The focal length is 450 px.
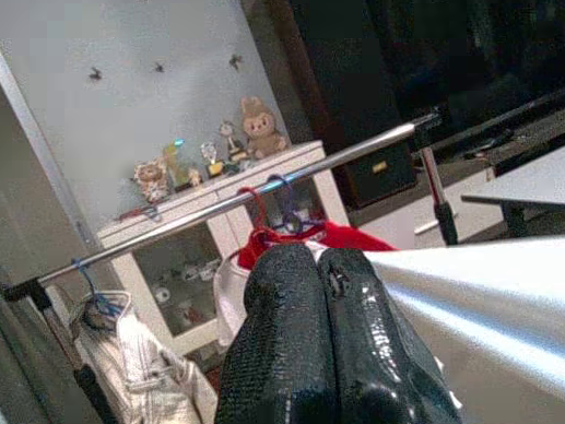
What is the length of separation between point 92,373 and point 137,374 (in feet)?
0.57

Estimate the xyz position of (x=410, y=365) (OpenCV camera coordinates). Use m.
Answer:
(0.018, 0.022, 0.062)

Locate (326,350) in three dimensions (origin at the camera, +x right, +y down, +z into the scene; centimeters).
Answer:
(0.6, 2.0, 6.4)

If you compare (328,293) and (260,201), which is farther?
(260,201)

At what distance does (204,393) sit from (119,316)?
176 mm

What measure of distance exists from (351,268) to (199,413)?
65.6cm

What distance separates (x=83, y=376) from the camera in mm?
730

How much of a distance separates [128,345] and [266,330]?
62.3cm

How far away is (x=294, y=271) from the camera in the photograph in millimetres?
79

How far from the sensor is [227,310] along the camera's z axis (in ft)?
2.68

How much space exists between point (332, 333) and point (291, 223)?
0.67 metres

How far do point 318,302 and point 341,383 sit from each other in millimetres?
15

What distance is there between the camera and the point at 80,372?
28.72 inches

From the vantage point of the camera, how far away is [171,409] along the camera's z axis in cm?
62.0

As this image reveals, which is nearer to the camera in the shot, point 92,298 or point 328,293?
point 328,293

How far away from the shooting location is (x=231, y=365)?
65 millimetres

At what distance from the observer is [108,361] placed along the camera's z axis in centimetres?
69.6

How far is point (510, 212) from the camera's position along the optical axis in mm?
861

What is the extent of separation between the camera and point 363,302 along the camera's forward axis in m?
0.07

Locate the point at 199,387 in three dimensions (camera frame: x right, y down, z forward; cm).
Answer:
(-12.4, 26.2, 64.3)
